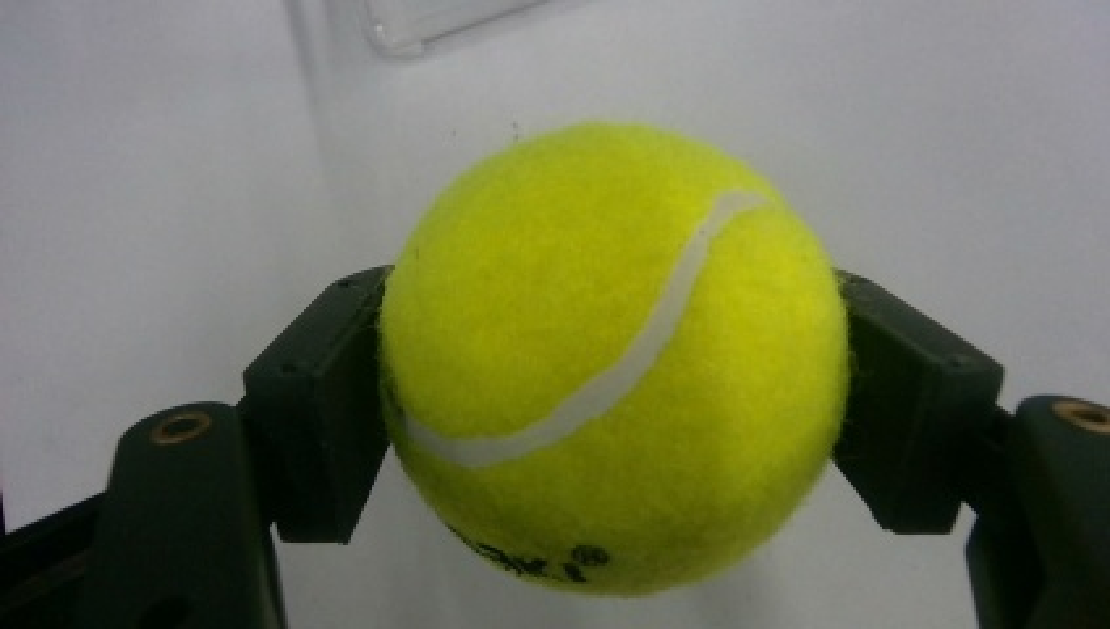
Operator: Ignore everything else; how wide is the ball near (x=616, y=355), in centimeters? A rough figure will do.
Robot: 6 cm.
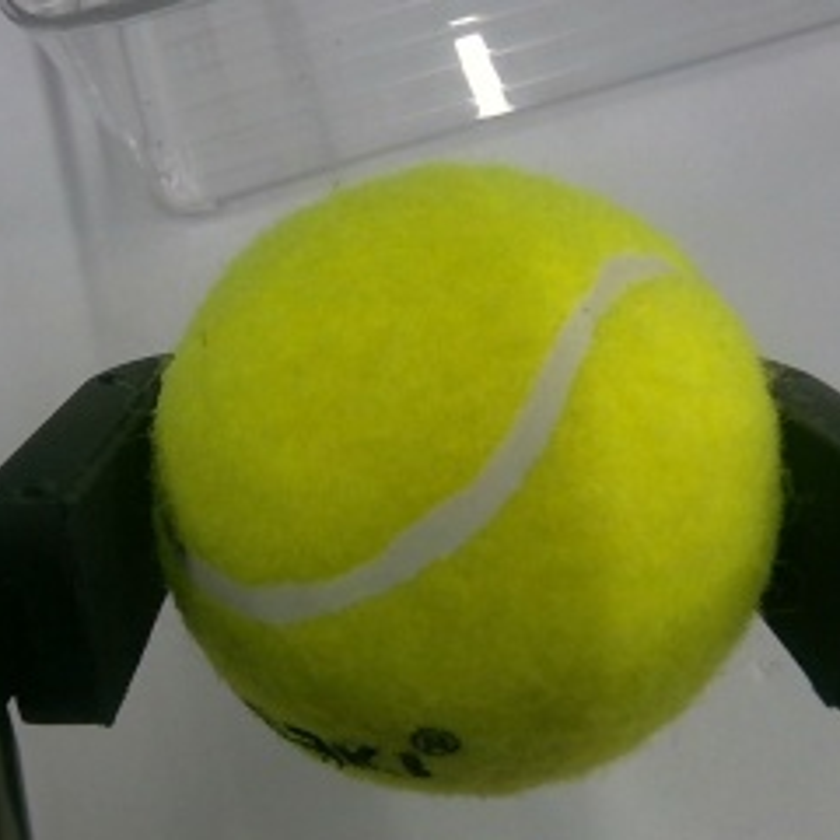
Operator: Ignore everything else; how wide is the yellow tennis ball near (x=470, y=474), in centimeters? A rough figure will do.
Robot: 6 cm.
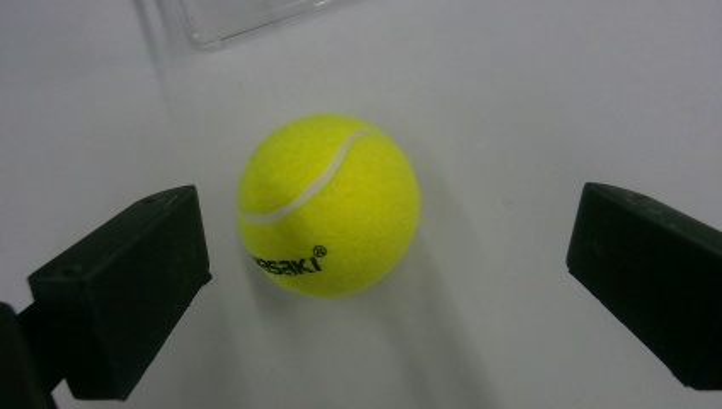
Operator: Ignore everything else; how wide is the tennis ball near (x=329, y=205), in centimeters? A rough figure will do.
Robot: 6 cm.
